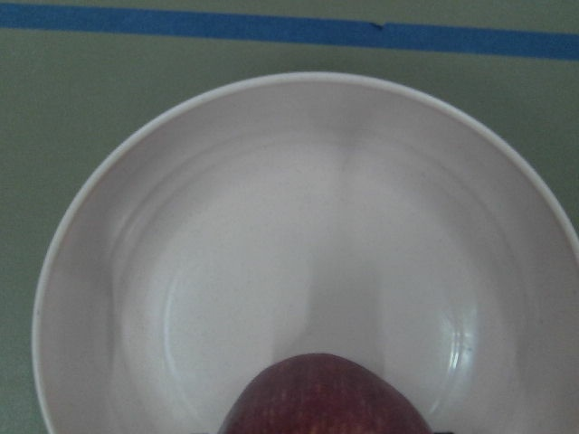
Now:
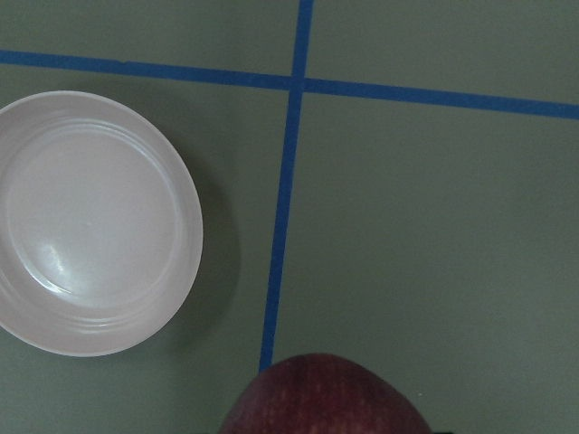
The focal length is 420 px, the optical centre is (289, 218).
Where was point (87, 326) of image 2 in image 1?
out of view
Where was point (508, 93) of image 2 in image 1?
out of view
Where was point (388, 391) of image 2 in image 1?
on the gripper
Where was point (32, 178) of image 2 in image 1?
[211, 250]
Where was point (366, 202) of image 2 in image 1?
out of view
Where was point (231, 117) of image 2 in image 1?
out of view
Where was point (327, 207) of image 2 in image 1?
out of view
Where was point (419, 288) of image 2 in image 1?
out of view
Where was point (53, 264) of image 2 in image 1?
hidden
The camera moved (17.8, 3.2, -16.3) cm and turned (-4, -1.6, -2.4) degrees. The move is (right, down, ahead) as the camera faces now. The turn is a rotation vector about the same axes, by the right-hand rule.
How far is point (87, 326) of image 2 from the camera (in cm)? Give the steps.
Match in image 1: out of view, so can't triangulate
Depth by eye ~ 33.7 cm
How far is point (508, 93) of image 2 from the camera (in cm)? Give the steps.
Match in image 1: out of view, so can't triangulate
Depth by eye ~ 30.5 cm
